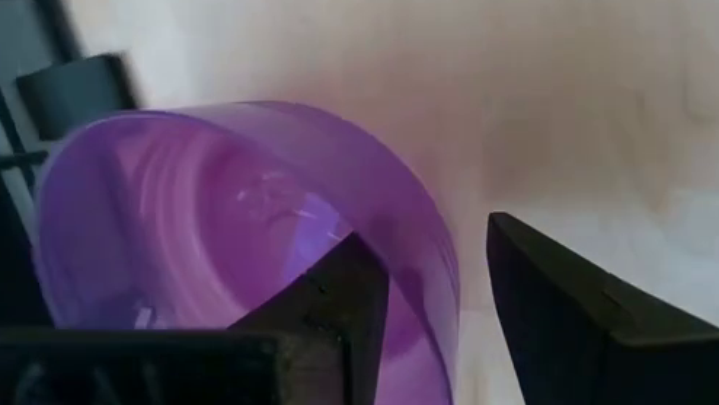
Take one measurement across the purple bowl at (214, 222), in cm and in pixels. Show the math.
Real span ≈ 12.2 cm
Edge pixels: (40, 177), (459, 289)
Span in the image = √((459 - 40)² + (289 - 177)²) = 434 px
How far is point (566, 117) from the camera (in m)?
0.110
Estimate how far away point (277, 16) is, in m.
0.134
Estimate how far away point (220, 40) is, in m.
0.146
